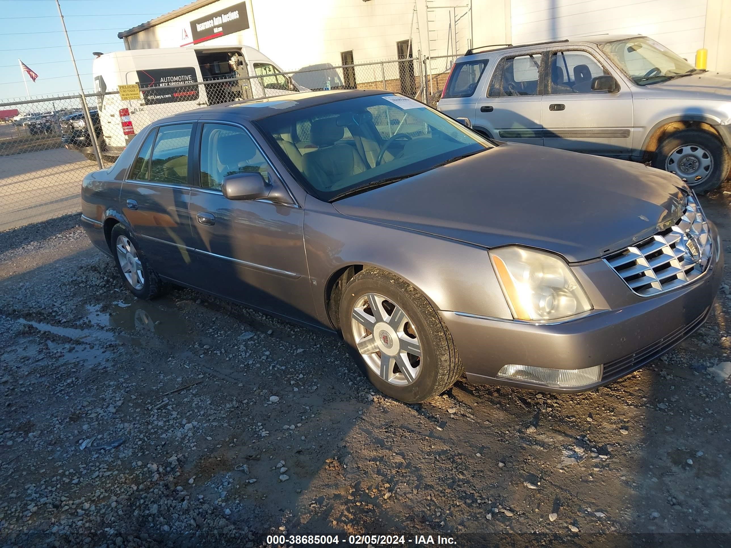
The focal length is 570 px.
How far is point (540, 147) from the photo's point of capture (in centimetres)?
404

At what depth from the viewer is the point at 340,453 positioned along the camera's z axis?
2.86 metres

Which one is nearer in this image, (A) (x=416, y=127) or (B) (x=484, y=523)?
(B) (x=484, y=523)

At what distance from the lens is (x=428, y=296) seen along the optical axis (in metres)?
2.78

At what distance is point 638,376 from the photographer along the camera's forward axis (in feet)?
10.3

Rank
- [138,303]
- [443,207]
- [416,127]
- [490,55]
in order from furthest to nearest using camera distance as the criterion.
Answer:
[490,55] > [138,303] > [416,127] > [443,207]

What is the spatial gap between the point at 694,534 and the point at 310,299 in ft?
7.40

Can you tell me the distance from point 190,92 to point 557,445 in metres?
13.9

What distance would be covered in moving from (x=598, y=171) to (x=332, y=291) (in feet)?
5.65

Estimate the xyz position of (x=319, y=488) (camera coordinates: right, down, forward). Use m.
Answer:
(-0.21, 0.99, 2.64)

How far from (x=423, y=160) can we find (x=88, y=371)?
2.85 m

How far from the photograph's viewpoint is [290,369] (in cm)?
378

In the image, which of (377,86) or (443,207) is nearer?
(443,207)

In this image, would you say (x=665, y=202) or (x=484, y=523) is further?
(x=665, y=202)

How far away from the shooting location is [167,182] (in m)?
4.48

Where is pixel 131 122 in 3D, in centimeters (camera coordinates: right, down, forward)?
(-555, -359, 1350)

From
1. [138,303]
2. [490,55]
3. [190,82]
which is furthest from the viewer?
[190,82]

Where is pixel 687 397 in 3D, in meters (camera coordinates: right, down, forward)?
(1.65, 0.63, 2.91)

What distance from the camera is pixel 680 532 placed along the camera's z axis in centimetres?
214

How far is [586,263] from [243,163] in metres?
2.32

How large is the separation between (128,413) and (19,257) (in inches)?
210

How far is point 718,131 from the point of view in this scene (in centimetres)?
592

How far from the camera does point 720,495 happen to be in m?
2.29
